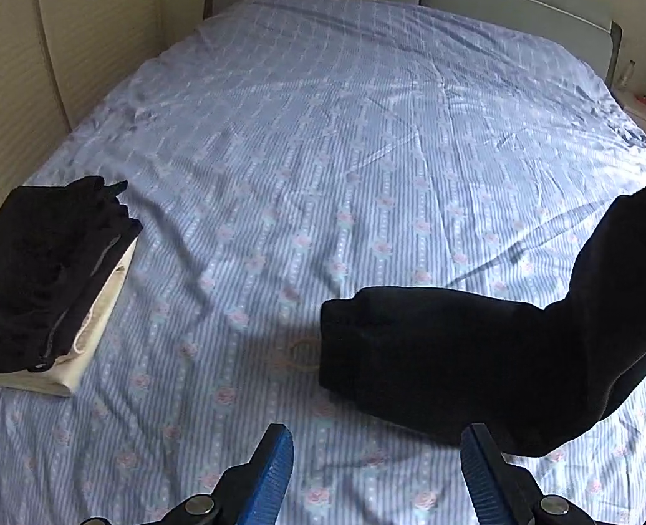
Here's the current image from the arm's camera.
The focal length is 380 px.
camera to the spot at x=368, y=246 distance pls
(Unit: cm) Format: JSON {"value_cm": 48.9}
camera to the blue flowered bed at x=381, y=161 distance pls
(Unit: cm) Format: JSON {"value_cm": 60.4}
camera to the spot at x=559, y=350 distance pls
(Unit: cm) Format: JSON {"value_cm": 26.5}
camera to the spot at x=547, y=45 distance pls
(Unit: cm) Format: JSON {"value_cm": 115.7}
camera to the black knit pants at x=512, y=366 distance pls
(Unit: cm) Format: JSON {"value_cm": 28.6}
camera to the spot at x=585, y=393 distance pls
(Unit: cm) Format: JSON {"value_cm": 24.4}
